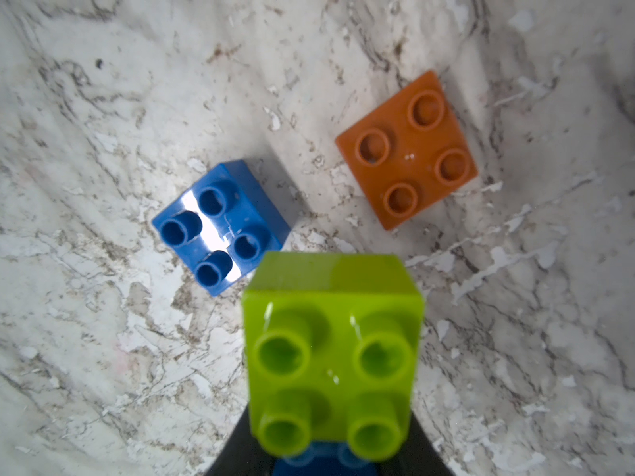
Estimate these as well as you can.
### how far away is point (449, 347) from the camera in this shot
about 4.6 in

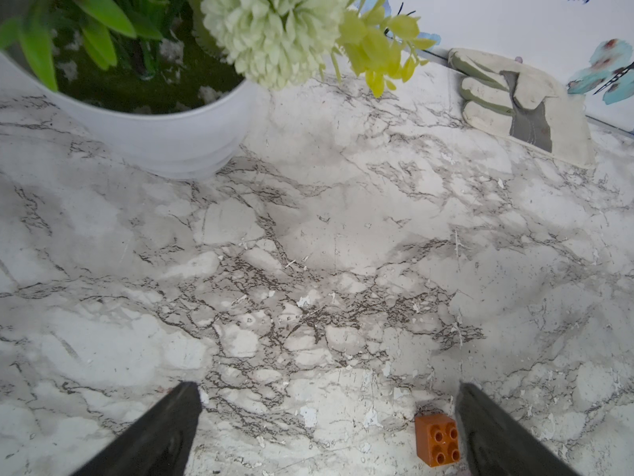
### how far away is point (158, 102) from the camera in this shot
about 6.4 in

